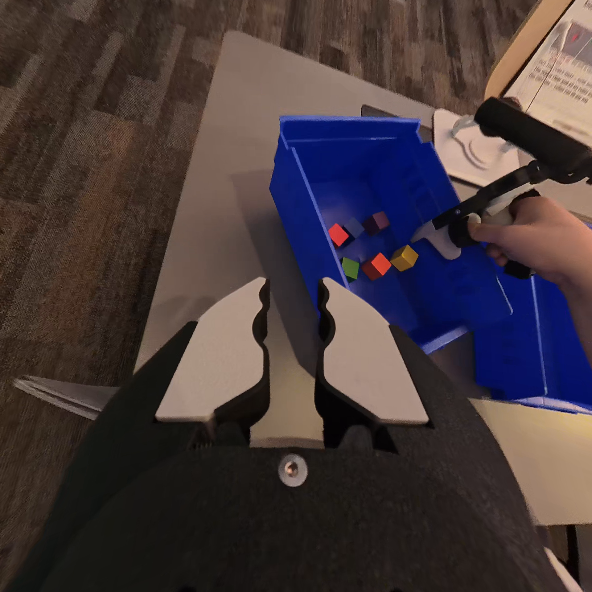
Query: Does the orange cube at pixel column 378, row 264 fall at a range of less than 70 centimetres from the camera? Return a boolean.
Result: true
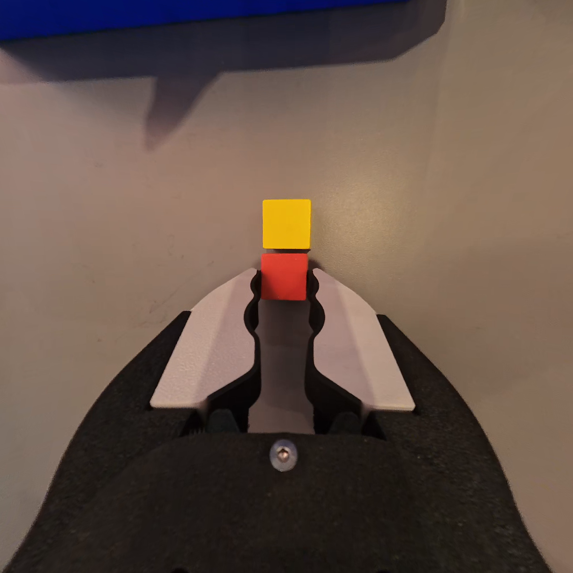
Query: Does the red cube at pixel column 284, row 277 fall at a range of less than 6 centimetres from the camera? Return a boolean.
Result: false
